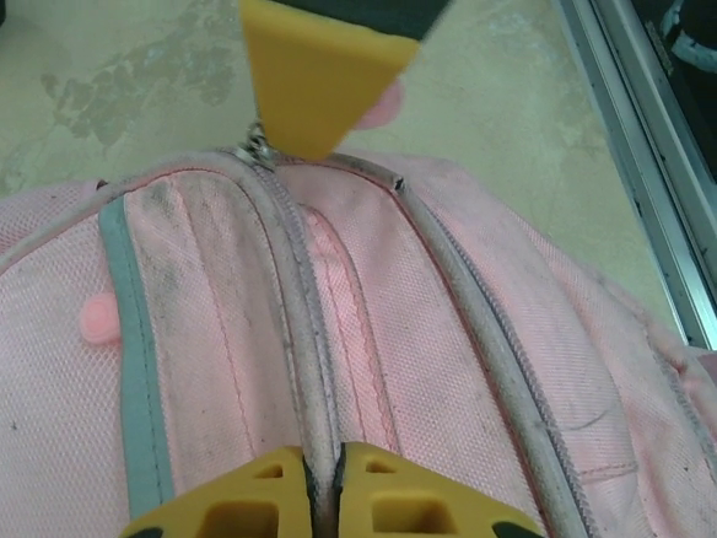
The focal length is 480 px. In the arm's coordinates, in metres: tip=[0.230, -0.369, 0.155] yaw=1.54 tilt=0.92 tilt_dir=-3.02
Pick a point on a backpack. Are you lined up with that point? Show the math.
Backpack: pixel (447, 356)
Where the gripper would land, going straight down: (389, 502)
Error right in the picture ≈ 0.025 m
Error up in the picture ≈ 0.027 m
Picture right, in the arm's axes = (cos(yaw), sin(yaw)) = (cos(1.54), sin(1.54)) = (0.031, 1.000)
Picture up, in the arm's axes = (-sin(yaw), cos(yaw)) = (-1.000, 0.031)
Move = error right × picture right + error up × picture up = 0.025 × (0.031, 1.000) + 0.027 × (-1.000, 0.031) = (-0.026, 0.026) m
Goal = tip + move = (0.230, -0.369) + (-0.026, 0.026) = (0.204, -0.343) m
Distance to move = √((-0.026)² + 0.026²) = 0.037 m
Lined up (within 0.02 m)? 0.037 ≥ 0.02, so no
